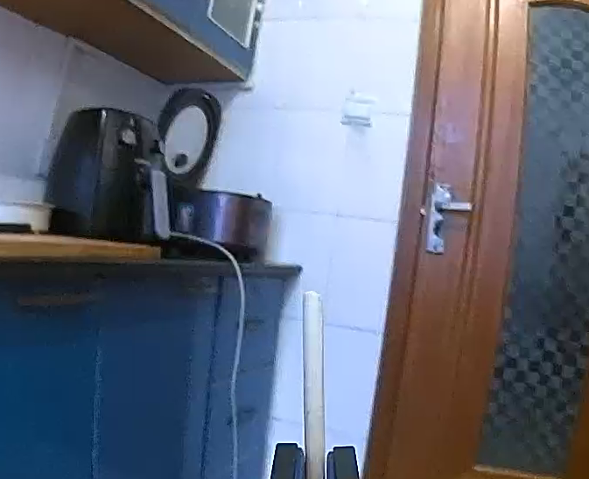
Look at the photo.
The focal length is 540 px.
1. Now determine: the surface at (430, 93) or the air fryer @ (105, 176), which is farther from the camera?
1) the air fryer @ (105, 176)
2) the surface at (430, 93)
2)
2. I need to know which is nearer the camera, the surface at (237, 101) or the wooden door @ (551, 211).
1) the wooden door @ (551, 211)
2) the surface at (237, 101)
1)
3. How far is the surface at (194, 201) from where the picture was taken?
1) 1.3 metres
2) 0.7 metres
1)
4. Which is closer to where the photo was taken from, the surface at (88, 185) or the surface at (465, 0)?
1) the surface at (88, 185)
2) the surface at (465, 0)
1)
5. Let me know the depth of the surface at (358, 101).
1) 3.0 metres
2) 0.7 metres
3) 1.5 metres
4) 0.4 metres
3)
6. Judging from the image, how far is the wooden door @ (551, 211) from the air fryer @ (105, 176)?
1) 1.9 metres
2) 1.1 metres
2)
